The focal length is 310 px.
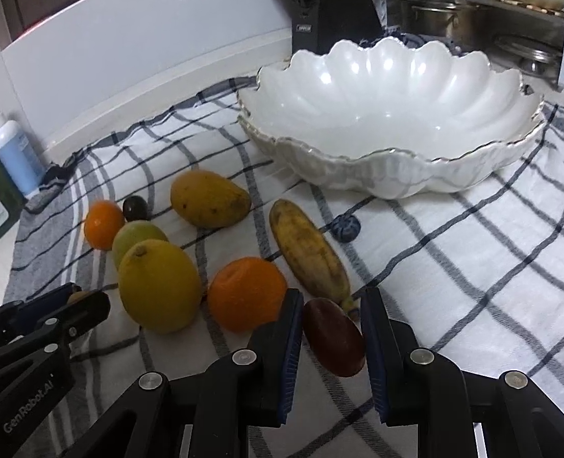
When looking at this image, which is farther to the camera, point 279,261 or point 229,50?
point 229,50

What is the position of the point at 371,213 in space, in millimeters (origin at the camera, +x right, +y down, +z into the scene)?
(68, -11, 234)

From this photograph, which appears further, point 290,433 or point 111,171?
point 111,171

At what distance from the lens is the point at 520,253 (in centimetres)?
17.6

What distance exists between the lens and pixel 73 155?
43.4 centimetres

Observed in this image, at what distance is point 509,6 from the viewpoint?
0.991 feet

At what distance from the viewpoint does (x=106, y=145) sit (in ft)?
1.46

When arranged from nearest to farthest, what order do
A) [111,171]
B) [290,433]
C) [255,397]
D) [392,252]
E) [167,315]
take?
[255,397], [290,433], [167,315], [392,252], [111,171]

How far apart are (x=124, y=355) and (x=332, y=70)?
37.2 cm

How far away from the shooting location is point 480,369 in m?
0.14

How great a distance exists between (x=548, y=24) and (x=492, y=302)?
65.0 centimetres

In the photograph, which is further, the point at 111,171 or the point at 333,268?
the point at 111,171

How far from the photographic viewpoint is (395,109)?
12.89 inches

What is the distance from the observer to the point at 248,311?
0.543ft

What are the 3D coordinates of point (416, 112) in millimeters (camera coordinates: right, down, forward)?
(149, -132, 315)

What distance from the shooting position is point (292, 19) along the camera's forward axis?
20.56 inches

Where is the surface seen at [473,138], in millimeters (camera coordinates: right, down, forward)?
(186, -89, 259)

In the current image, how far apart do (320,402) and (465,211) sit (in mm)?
175

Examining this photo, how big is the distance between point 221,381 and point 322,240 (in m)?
0.14

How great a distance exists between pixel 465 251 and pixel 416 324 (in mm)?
67

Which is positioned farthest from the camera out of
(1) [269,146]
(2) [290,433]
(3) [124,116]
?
(3) [124,116]

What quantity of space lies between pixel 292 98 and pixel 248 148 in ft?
0.25

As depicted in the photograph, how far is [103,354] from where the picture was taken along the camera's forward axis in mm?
196
